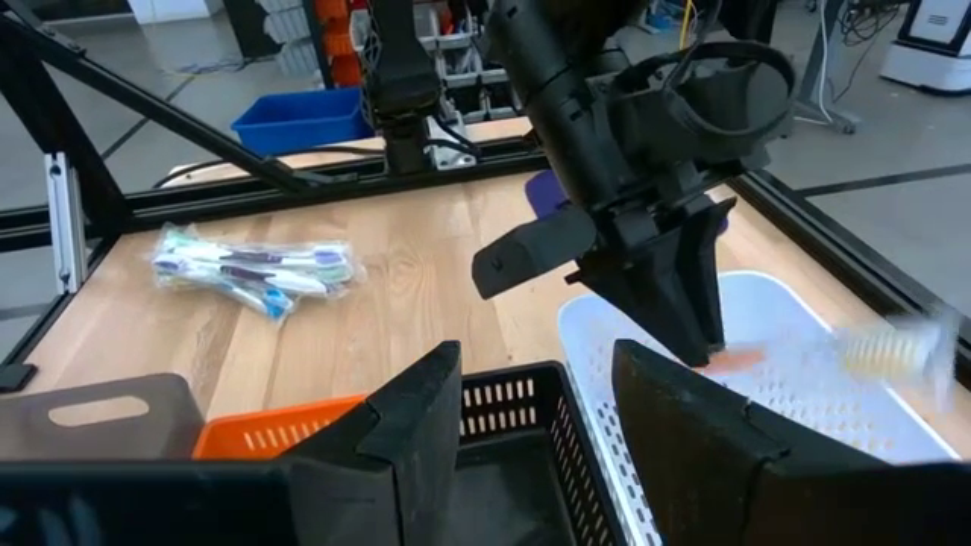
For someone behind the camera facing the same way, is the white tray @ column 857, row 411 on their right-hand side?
Yes.
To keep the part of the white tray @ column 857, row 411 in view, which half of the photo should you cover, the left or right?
Left.
